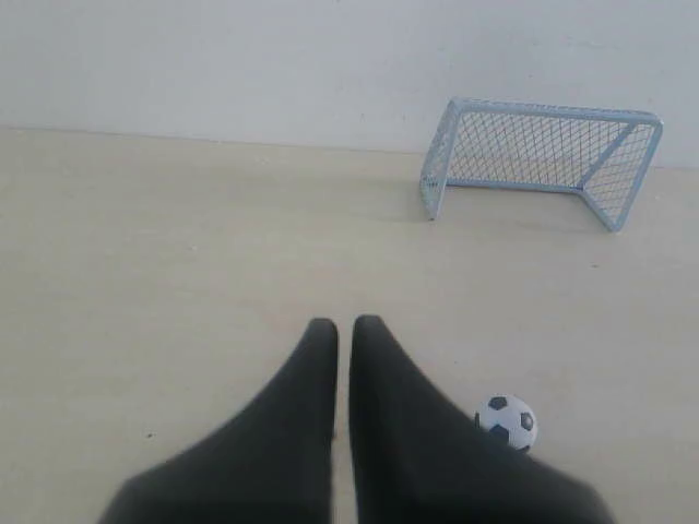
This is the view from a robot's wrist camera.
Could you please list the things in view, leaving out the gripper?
Soccer ball, toy goal with net
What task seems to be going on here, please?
Putting a ball into a goal
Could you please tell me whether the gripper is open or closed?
Nearly closed
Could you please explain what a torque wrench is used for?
A torque wrench is used to tighten bolts or nuts to a specific torque.
Need the closer of the goal located at x=542, y=158 and point x=301, y=427 to the camera.
point x=301, y=427
